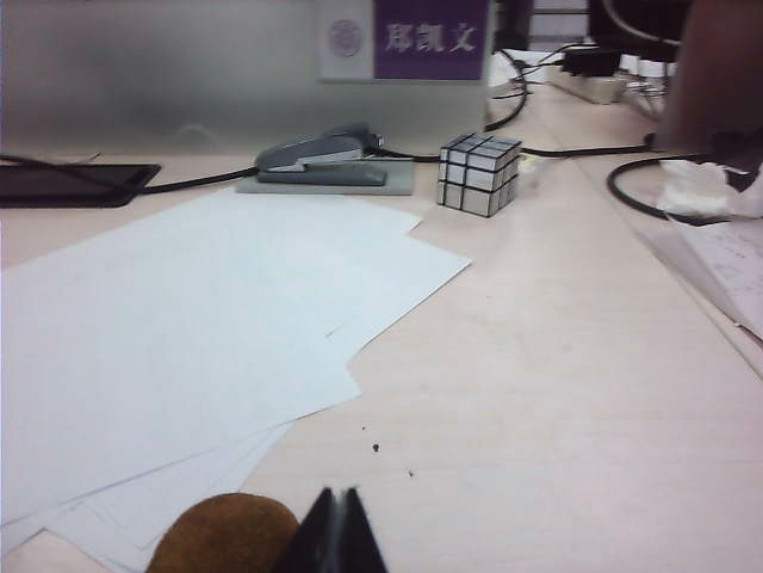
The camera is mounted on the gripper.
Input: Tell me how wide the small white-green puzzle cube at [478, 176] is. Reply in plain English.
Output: The true width of the small white-green puzzle cube at [478, 176] is 0.076 m.
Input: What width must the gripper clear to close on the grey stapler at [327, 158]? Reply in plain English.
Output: The grey stapler at [327, 158] measures 0.051 m across.
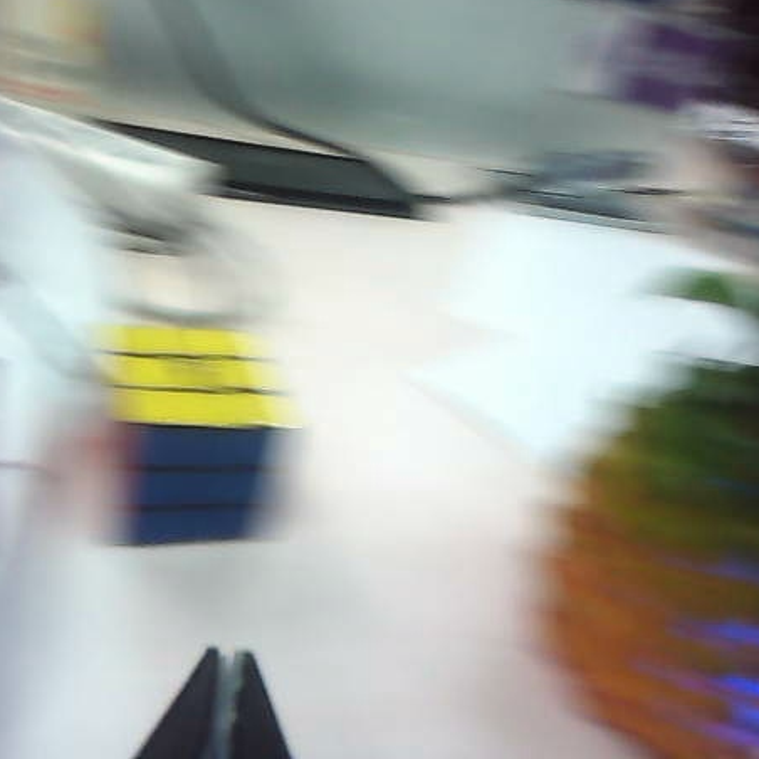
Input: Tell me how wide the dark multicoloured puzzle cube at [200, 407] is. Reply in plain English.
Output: The true width of the dark multicoloured puzzle cube at [200, 407] is 0.055 m.
